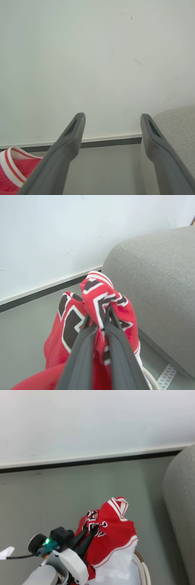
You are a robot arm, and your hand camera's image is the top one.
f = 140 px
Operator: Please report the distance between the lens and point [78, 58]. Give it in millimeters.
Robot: approximately 590 millimetres
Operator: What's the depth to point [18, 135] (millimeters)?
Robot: approximately 795 millimetres
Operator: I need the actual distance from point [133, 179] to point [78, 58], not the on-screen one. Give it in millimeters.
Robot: approximately 552 millimetres
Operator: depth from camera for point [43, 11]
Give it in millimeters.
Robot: approximately 541 millimetres
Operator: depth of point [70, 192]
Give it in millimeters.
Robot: approximately 563 millimetres
